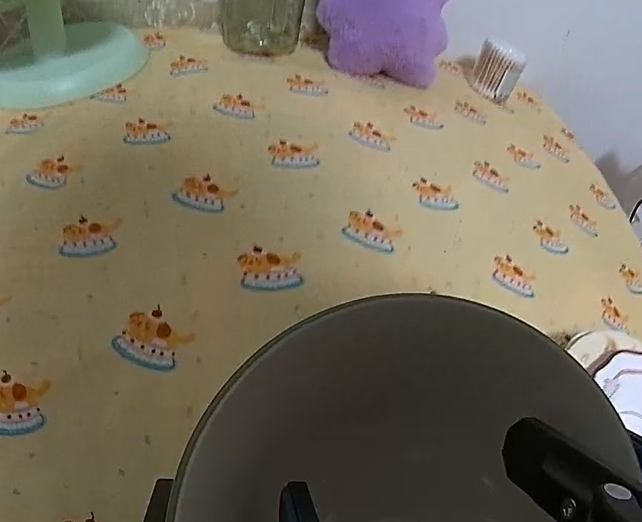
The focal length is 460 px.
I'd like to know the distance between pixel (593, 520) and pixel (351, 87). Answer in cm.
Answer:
Approximately 43.9 centimeters.
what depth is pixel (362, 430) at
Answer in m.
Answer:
The depth is 0.125 meters.
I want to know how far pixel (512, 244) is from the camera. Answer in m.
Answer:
I'd estimate 0.351 meters.
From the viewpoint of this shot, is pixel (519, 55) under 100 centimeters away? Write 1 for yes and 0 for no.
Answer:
1
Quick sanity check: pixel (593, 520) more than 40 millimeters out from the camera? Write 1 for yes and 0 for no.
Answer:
1
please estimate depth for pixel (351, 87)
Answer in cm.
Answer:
Around 44.5 centimeters.
